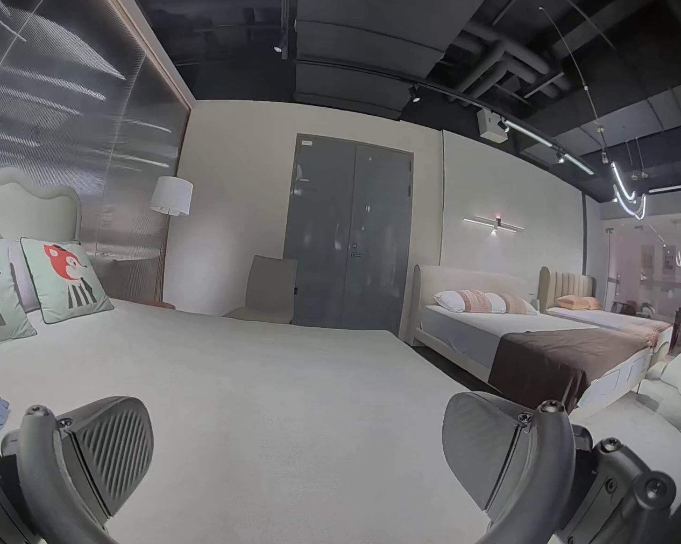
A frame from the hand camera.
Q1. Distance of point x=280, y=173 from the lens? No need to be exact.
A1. That's 279 cm.

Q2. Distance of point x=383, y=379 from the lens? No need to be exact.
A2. That's 77 cm.

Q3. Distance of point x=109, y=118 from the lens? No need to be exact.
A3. That's 121 cm.

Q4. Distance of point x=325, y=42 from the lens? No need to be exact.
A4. That's 178 cm.

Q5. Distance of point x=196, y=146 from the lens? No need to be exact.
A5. That's 257 cm.

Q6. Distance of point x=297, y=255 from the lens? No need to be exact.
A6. That's 286 cm.

